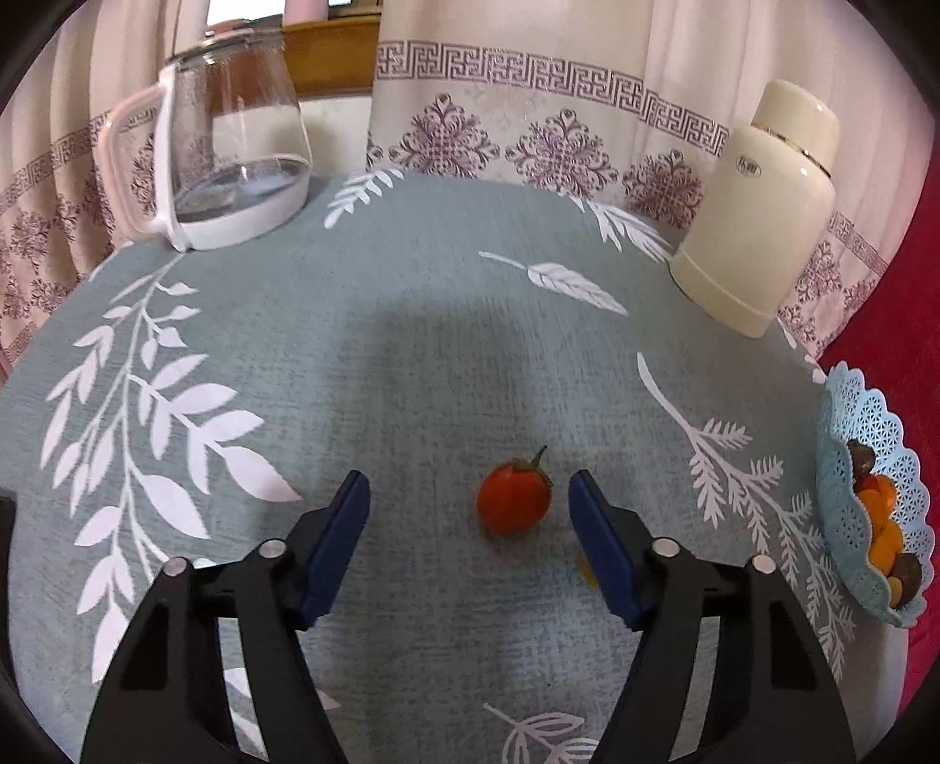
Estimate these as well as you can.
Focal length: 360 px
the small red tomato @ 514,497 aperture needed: 2.8 cm
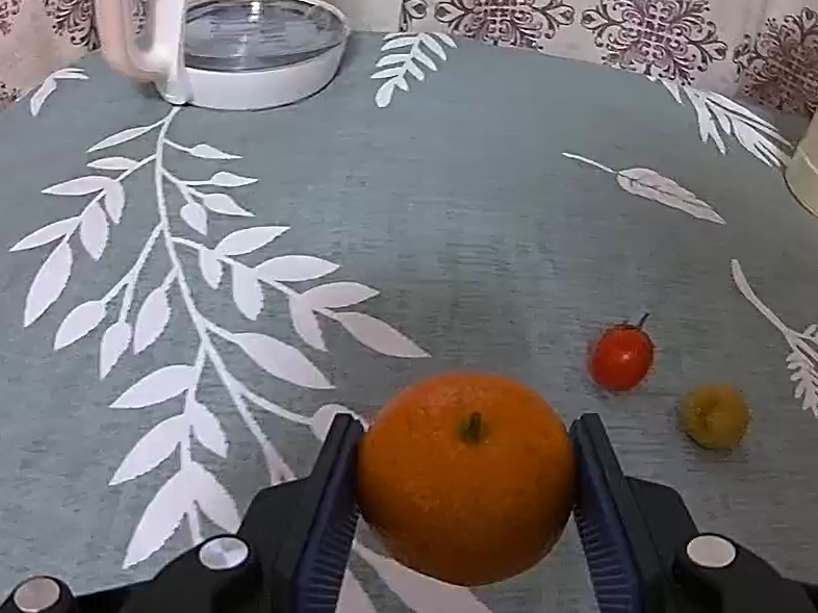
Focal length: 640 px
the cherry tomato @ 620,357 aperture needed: 3.0 cm
